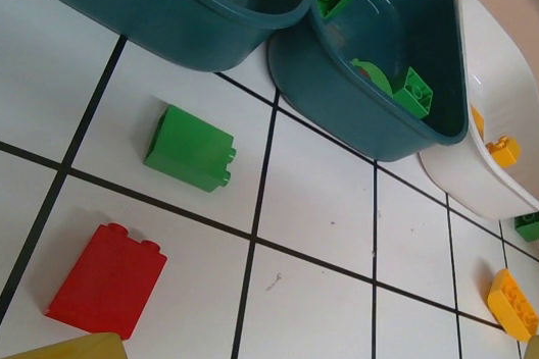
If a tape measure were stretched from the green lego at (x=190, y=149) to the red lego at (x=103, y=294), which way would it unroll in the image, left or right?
left
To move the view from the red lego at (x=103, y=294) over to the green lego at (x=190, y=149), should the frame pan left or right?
right
